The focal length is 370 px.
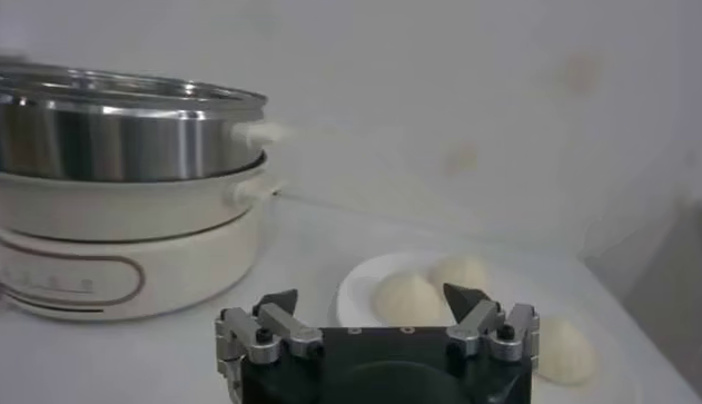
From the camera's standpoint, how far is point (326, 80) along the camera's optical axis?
703 mm

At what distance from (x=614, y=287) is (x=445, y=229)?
330 millimetres

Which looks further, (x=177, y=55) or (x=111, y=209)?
(x=177, y=55)

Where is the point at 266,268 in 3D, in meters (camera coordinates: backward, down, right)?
(-0.511, 0.093, -0.118)

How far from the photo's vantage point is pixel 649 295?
0.661 m

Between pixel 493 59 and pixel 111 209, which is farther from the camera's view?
pixel 493 59

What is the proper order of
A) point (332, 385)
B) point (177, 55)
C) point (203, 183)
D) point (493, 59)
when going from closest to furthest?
point (332, 385) → point (203, 183) → point (493, 59) → point (177, 55)

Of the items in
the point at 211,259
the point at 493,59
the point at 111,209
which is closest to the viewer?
the point at 111,209

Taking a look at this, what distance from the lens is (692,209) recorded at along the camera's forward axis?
609 mm

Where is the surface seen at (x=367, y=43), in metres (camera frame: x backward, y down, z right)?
(-0.667, -0.285, 0.030)

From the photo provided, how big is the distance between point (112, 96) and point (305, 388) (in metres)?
0.294

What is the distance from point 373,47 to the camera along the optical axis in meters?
0.665

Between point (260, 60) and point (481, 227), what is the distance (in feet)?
1.771

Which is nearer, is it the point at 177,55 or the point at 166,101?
the point at 166,101

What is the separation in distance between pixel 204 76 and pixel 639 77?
790 mm

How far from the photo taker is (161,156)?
0.323 m

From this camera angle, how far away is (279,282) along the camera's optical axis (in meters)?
0.483

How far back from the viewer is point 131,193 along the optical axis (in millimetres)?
319

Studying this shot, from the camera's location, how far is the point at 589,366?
0.369 metres

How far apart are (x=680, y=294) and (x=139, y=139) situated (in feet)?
2.850

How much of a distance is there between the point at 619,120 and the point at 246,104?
0.594 metres

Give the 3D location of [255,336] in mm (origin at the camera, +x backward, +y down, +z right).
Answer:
(-150, 55, -39)

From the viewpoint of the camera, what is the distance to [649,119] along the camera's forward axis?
589 millimetres
